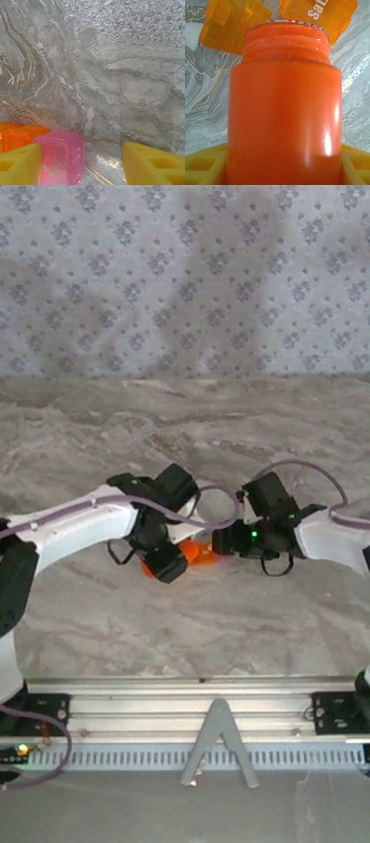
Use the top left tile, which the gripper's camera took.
In the photo, the small box seen at (60, 158) is found to the left of the gripper.
